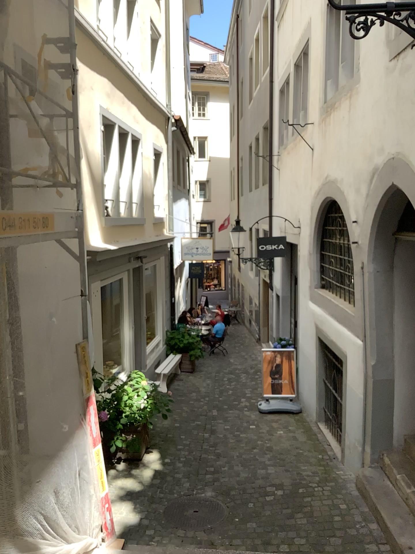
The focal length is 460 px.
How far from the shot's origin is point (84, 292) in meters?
4.00

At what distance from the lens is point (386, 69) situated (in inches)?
167

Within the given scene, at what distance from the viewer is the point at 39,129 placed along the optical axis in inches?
114

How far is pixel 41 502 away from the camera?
2869mm

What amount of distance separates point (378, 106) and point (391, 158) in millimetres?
584

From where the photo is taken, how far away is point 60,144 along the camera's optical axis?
3.22 m

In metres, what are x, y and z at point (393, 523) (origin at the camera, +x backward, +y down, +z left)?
(-4.24, 2.30, -1.71)

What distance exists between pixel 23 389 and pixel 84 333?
4.62ft

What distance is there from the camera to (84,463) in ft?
12.3

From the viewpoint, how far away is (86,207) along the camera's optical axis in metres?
3.93

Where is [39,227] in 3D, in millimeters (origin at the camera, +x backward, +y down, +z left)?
(-2883, -303, 1067)

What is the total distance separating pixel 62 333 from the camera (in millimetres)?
3414

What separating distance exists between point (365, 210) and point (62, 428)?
11.6 ft

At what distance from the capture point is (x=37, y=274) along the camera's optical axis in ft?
9.39

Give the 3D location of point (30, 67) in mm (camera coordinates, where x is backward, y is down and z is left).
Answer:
(-2801, -1273, 1089)

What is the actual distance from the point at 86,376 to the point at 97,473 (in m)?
0.91
